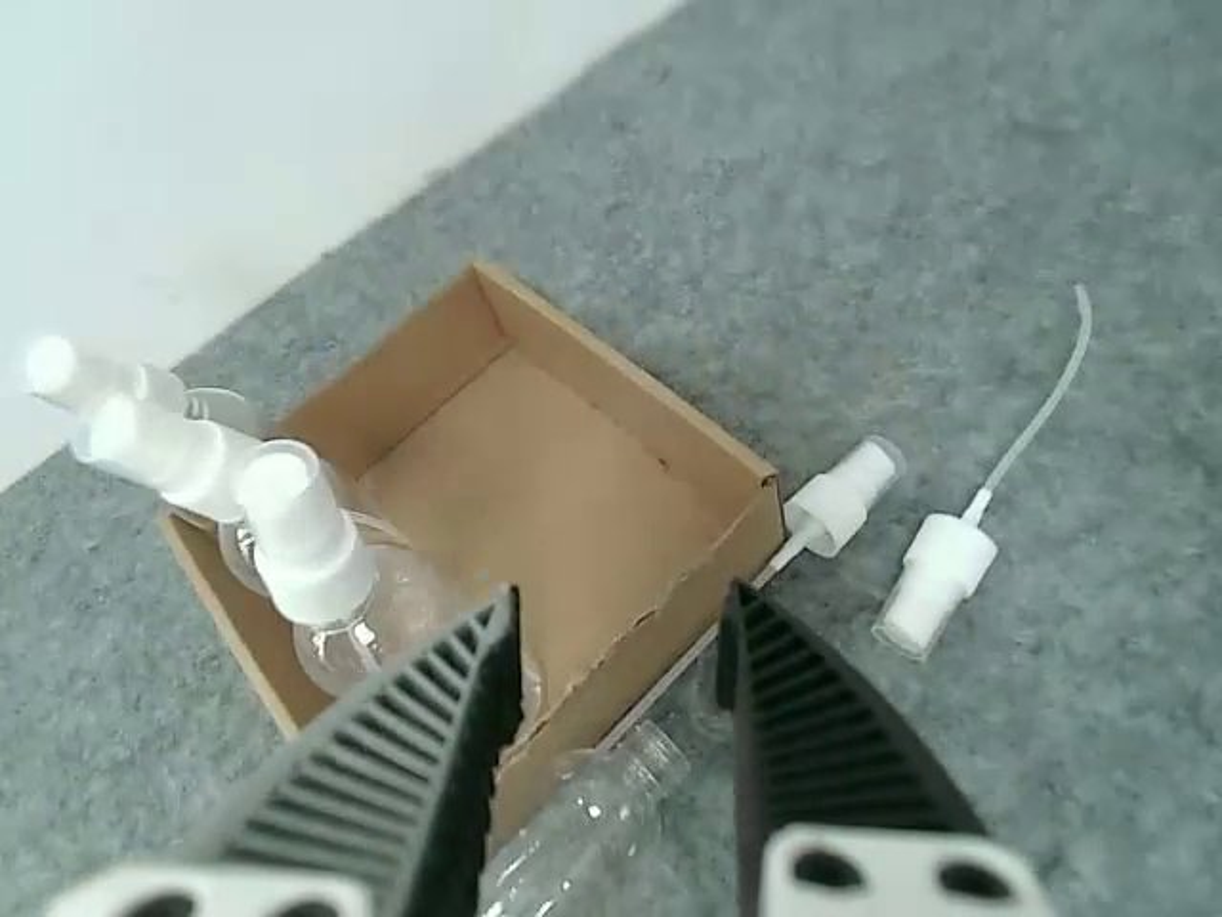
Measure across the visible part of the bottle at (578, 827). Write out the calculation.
Real span: about 3.3 cm
Edges: (548, 800), (624, 869)
Span in the image = sqrt((624 - 548)^2 + (869 - 800)^2) = 103 px
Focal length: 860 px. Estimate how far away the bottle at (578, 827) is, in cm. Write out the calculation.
Depth = focal length * real span / span in the image = 860 * 3.3 / 103 = 27.6 cm
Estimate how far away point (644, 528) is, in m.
0.349
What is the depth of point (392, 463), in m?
0.399
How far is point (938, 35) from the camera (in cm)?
45.6
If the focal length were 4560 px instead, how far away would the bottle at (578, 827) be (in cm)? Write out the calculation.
Depth = focal length * real span / span in the image = 4560 * 3.3 / 103 = 146.1 cm
